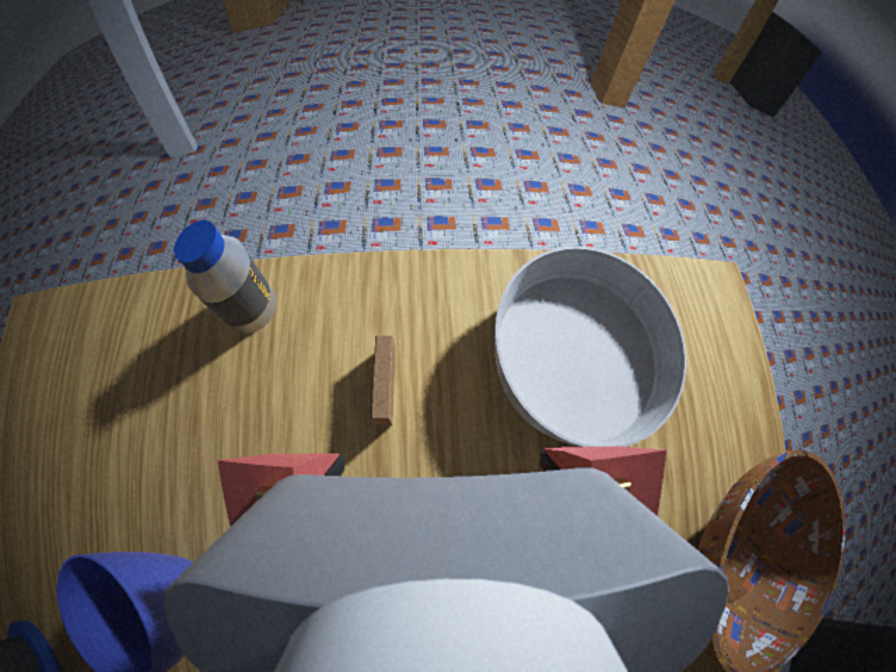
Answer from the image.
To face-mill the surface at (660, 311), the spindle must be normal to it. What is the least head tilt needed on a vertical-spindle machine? 81 degrees
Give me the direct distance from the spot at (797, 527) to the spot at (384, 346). 0.388 m
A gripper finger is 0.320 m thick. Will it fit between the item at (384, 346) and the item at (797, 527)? nope
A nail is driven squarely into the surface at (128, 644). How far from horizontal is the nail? 5 degrees
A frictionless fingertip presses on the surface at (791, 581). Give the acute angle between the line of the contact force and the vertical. 45 degrees
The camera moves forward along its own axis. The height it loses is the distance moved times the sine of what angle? 69 degrees
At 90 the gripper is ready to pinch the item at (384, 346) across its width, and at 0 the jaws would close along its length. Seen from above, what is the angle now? 89 degrees
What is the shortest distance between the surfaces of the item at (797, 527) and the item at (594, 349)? 0.076 m
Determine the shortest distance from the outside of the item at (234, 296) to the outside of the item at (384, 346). 0.088 m
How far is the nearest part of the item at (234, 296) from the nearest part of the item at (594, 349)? 0.160 m
